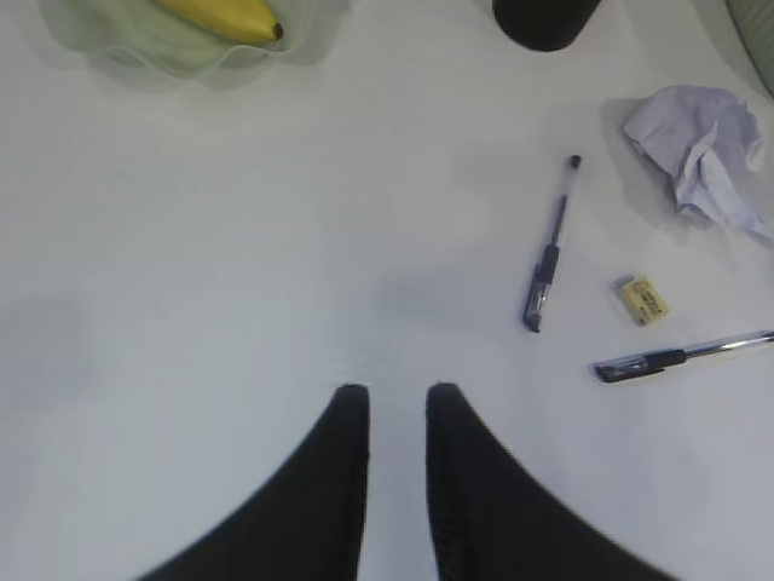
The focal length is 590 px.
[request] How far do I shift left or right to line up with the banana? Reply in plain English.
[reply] Compared with the fingertips, the banana sits off to the side by 104 millimeters left.
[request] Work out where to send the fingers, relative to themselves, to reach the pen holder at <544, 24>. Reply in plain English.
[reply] Relative to the gripper's fingertips, the pen holder at <544, 24> is positioned 120 millimeters right, 83 millimeters up and 417 millimeters forward.
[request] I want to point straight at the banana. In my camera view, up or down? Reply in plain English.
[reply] For the jaws to point directly at the banana, the camera frame direction is up.
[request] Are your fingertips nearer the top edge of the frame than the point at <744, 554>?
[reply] Yes.
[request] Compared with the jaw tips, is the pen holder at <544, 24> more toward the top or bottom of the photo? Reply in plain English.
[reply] The pen holder at <544, 24> is nearer the top of the photo than the jaw tips.
